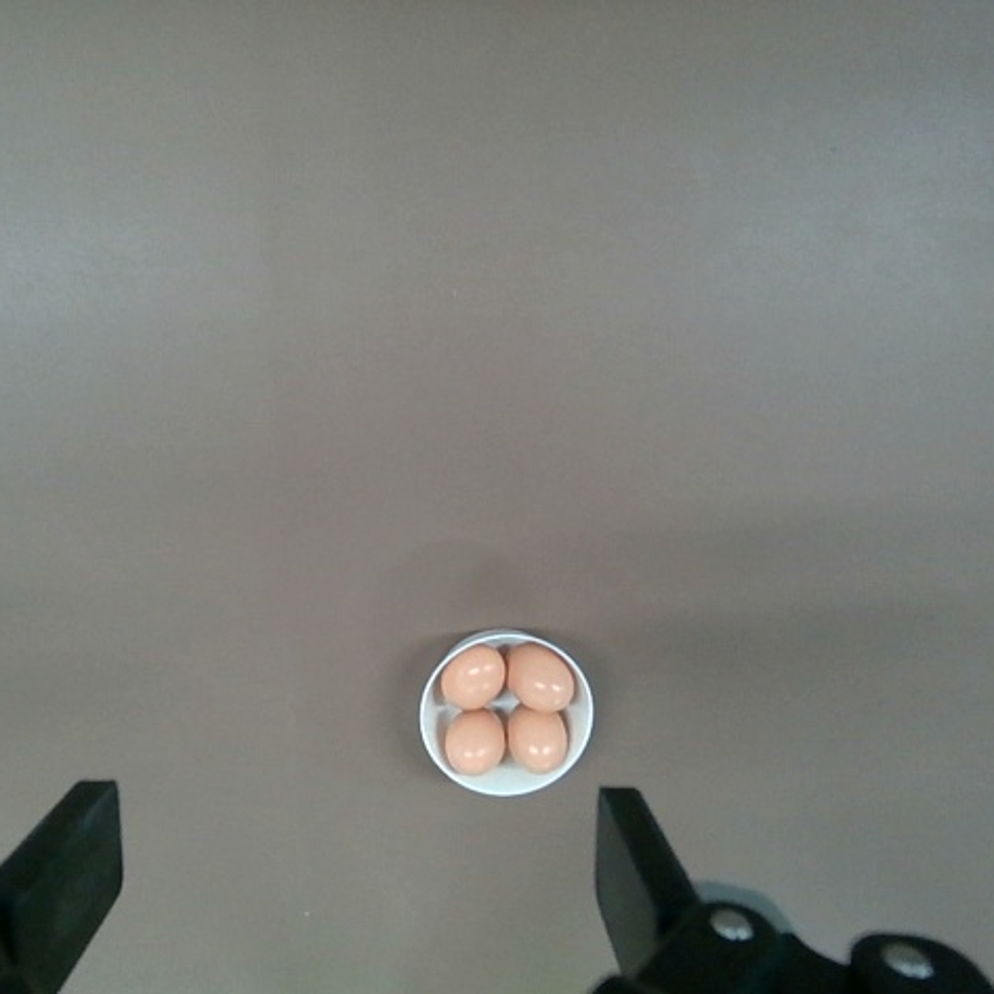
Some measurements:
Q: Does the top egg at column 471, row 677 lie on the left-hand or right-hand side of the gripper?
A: right
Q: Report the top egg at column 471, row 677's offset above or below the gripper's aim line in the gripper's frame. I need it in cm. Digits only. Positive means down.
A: 9.9
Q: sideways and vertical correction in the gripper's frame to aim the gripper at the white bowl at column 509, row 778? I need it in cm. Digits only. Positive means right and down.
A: (7.7, 17.3)
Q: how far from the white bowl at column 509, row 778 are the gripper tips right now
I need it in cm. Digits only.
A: 42.5
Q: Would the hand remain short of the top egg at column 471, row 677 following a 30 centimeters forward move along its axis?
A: Yep.
